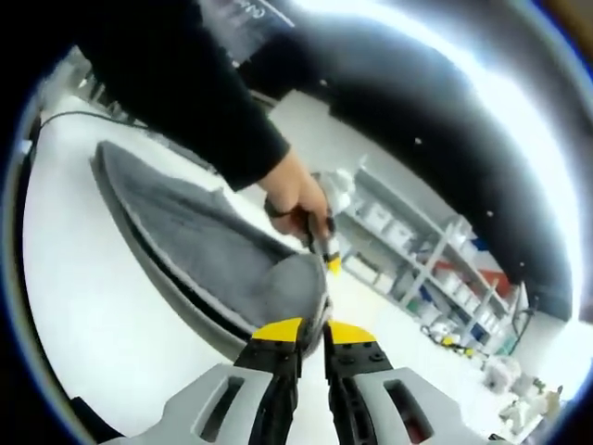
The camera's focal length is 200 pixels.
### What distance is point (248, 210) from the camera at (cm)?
around 72.6 cm

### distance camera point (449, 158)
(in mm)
around 2282 mm

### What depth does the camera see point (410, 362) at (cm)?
around 24.0 cm

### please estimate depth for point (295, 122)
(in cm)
around 304.3 cm

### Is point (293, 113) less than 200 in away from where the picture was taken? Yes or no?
yes

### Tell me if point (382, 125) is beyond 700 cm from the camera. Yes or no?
no

